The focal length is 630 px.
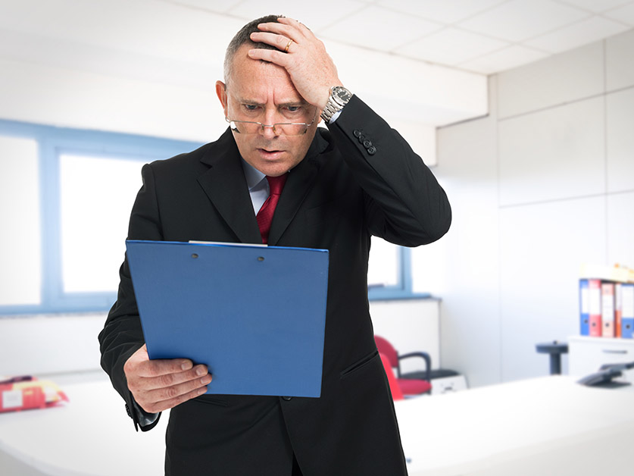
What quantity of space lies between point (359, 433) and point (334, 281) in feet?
0.92

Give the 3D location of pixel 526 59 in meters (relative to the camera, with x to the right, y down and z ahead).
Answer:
(1.78, -1.52, 5.30)

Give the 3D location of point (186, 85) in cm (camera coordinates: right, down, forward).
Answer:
(-98, -115, 479)

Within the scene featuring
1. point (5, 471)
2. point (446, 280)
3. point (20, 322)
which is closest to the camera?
point (5, 471)

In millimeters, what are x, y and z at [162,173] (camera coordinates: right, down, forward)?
(-270, -112, 1111)

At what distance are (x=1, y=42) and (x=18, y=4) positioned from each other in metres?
0.35

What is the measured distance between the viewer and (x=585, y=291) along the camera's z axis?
4.53 metres

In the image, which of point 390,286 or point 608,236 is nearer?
point 608,236

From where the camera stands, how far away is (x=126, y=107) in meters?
4.57

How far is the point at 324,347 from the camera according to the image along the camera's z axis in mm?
1080

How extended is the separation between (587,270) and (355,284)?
3943 millimetres

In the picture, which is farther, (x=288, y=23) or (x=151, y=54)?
(x=151, y=54)

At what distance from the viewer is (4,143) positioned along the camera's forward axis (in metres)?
4.29

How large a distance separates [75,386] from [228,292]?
7.50 feet

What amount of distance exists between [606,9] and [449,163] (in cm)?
226

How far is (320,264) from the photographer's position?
842mm

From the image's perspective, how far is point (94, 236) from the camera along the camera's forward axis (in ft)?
15.1

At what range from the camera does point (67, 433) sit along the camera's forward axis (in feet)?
6.53

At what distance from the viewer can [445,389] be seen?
5.83 m

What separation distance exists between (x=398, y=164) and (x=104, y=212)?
157 inches

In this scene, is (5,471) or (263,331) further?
(5,471)

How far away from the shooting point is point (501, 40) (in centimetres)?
486

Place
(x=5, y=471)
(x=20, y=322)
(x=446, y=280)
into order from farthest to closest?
(x=446, y=280)
(x=20, y=322)
(x=5, y=471)
